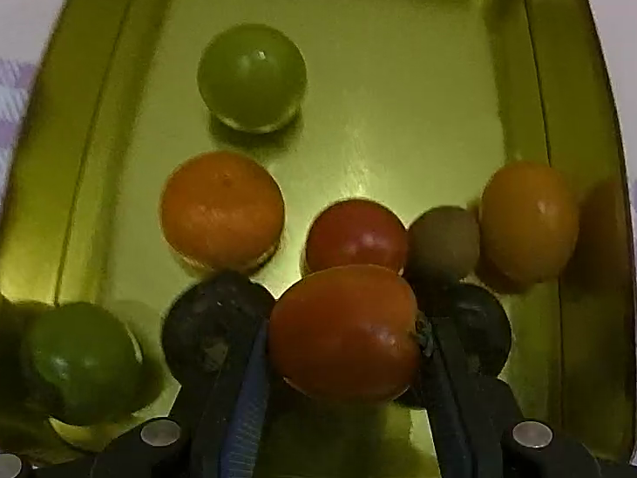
[request] Turn the image upside down: which of the red tomato at column 342, row 338 or the green ball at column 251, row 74 would now appear lower?
1: the green ball 2: the red tomato
[reply] 1
[request] Which would a tape measure from the camera show a bigger reading for, the green ball or the red tomato at column 342, row 338?
1: the red tomato 2: the green ball
[reply] 2
